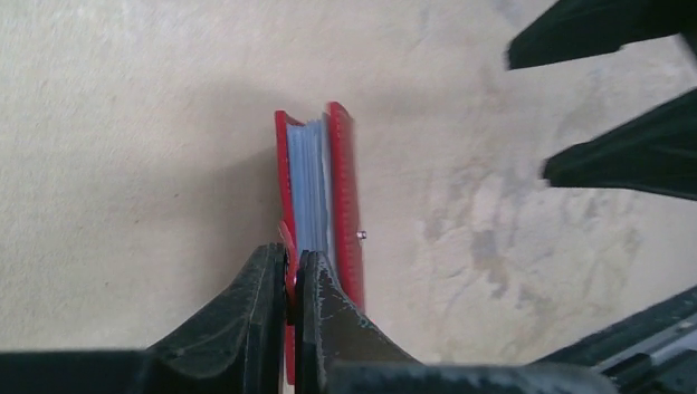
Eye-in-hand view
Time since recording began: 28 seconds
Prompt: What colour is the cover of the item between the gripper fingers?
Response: The cover is red.

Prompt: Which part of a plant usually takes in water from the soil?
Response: The roots

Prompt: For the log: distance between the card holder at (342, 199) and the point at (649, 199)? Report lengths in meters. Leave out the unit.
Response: 0.384

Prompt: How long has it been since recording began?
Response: 28 seconds

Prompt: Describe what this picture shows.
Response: Dark gripper fingers are around a small booklet-like item standing on a pale, stained surface, with more dark pointed parts at the right.

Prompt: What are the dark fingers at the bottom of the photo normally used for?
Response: Gripping and holding objects

